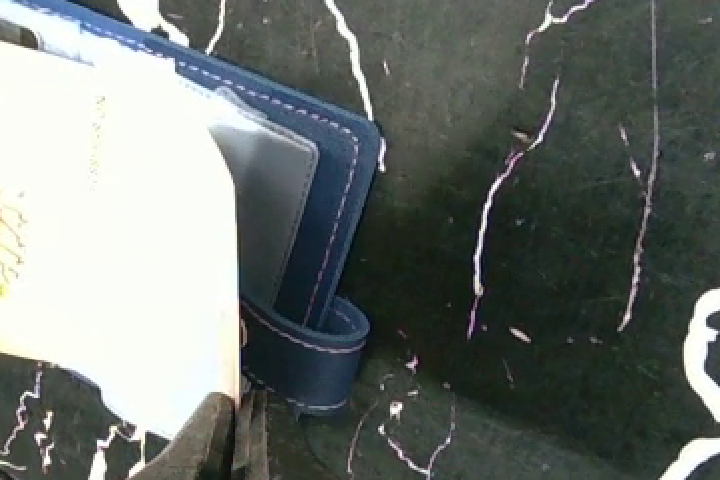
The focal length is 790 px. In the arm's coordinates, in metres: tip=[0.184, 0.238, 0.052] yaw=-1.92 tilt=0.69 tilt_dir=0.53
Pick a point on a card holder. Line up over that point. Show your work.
Card holder: at (305, 331)
Where the gripper would land: (304, 351)
Offset right in the image: about 0.000 m
Offset up in the image: about 0.004 m
Image right, in the arm's axes = (cos(yaw), sin(yaw)) = (cos(-1.92), sin(-1.92)) = (-0.342, -0.940)
Image up, in the arm's axes = (-sin(yaw), cos(yaw)) = (0.940, -0.342)
Move = offset right * image right + offset up * image up = 0.000 * (-0.342, -0.940) + 0.004 * (0.940, -0.342) = (0.004, -0.001) m
Target = tip + move = (0.184, 0.238) + (0.004, -0.001) = (0.188, 0.237) m
Distance to move = sqrt(0.004^2 + (-0.001)^2) = 0.004 m
Lined up before the move (within 0.02 m)? 0.004 < 0.02, so yes
